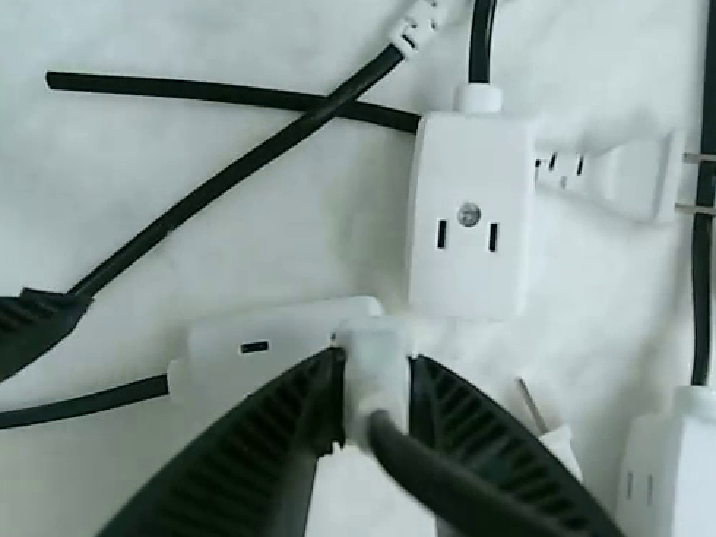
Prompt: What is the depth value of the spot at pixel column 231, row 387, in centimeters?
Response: 17.6 cm.

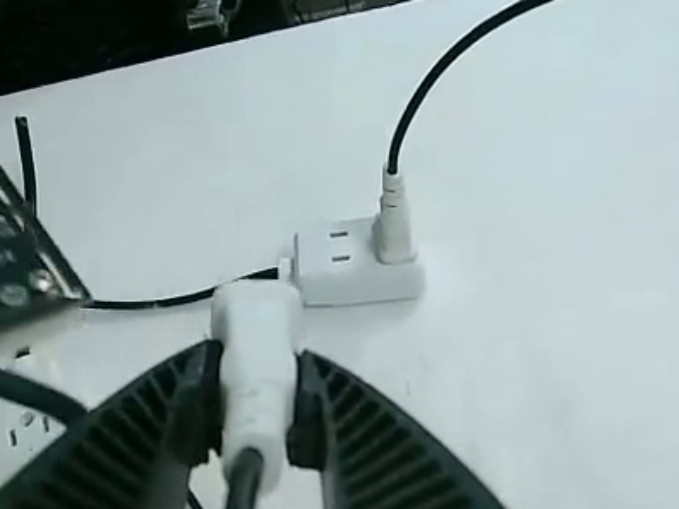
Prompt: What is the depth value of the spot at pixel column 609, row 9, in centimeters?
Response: 38.9 cm.

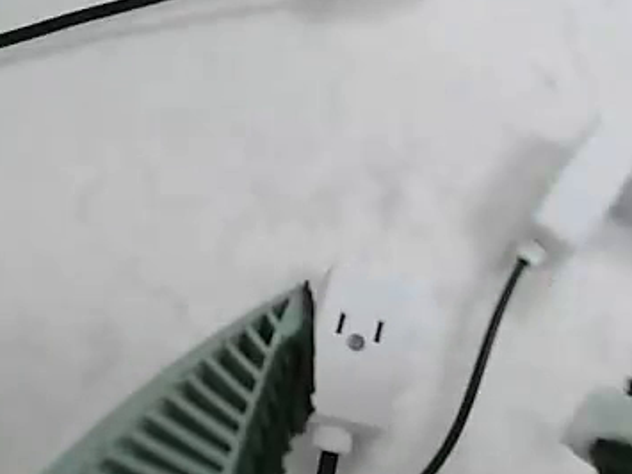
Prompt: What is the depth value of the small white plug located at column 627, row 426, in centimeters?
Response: 12.9 cm.

